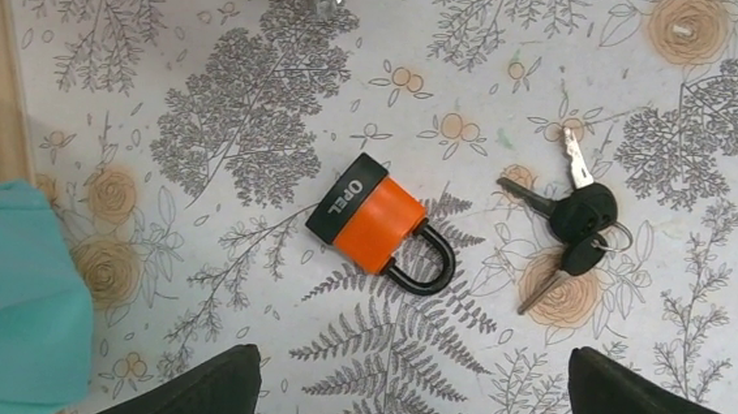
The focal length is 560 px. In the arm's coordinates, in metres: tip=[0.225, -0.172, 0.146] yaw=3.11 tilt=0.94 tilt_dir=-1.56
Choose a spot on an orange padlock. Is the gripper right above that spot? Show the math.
Orange padlock: at (368, 215)
Spot straight below the gripper: (434, 340)
Gap right in the image ≈ -0.030 m
Gap up in the image ≈ 0.059 m
Image right, in the arm's axes = (cos(yaw), sin(yaw)) = (cos(3.11), sin(3.11)) = (-1.000, 0.032)
Image up, in the arm's axes = (-sin(yaw), cos(yaw)) = (-0.032, -1.000)
Move = gap right · image right + gap up · image up = -0.030 · (-1.000, 0.032) + 0.059 · (-0.032, -1.000) = (0.028, -0.060) m
Goal = tip + move = (0.225, -0.172) + (0.028, -0.060) = (0.253, -0.232) m
Length of the move = √(0.028² + (-0.060)²) = 0.066 m
Lined up (within 0.02 m)? 0.066 ≥ 0.02, so no
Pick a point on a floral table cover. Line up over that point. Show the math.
Floral table cover: at (717, 72)
Spot straight below the gripper: (434, 340)
Gap right in the image ≈ 0.143 m
Gap up in the image ≈ 0.135 m
Image right, in the arm's axes = (cos(yaw), sin(yaw)) = (cos(3.11), sin(3.11)) = (-1.000, 0.032)
Image up, in the arm's axes = (-sin(yaw), cos(yaw)) = (-0.032, -1.000)
Move = gap right · image right + gap up · image up = 0.143 · (-1.000, 0.032) + 0.135 · (-0.032, -1.000) = (-0.147, -0.130) m
Goal = tip + move = (0.225, -0.172) + (-0.147, -0.130) = (0.078, -0.302) m
Length of the move = √((-0.147)² + (-0.130)²) = 0.196 m
Already lined up (within 0.02 m)? 0.196 ≥ 0.02, so no
